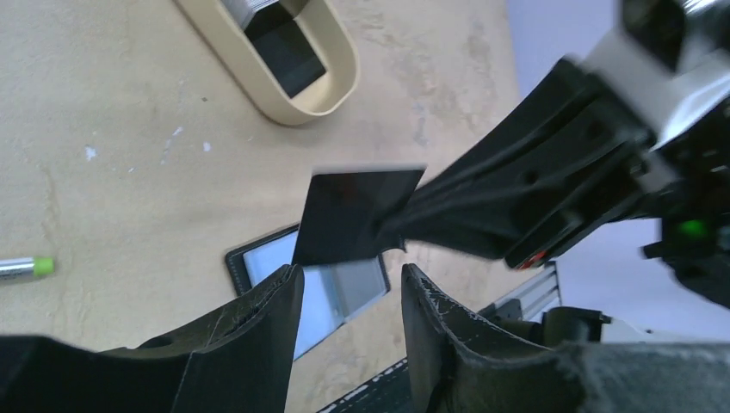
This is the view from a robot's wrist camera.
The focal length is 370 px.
Prompt: Which way must you shift to be aligned with the pen: left or right?
Response: left

Prompt: Please report the distance between the lens and the pen. Give it in inches. No need to be exact. Digits only.
Response: 7

